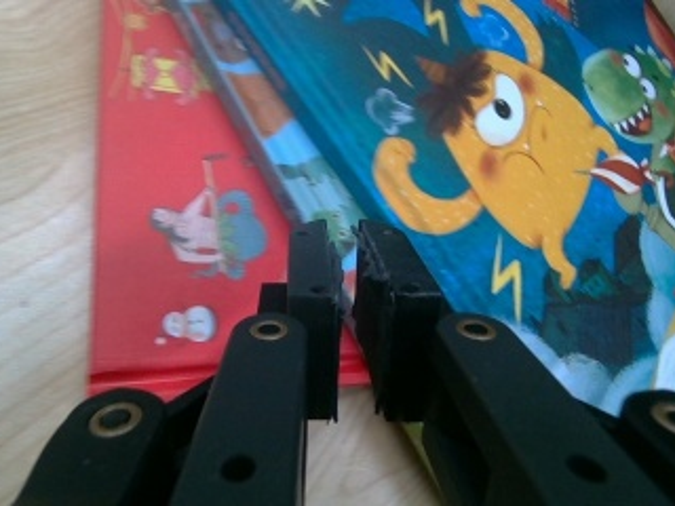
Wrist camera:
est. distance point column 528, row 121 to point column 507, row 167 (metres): 0.03
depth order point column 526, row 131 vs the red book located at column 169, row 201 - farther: point column 526, row 131
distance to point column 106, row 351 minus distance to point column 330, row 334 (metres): 0.03
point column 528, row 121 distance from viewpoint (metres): 0.18
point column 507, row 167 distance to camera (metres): 0.17
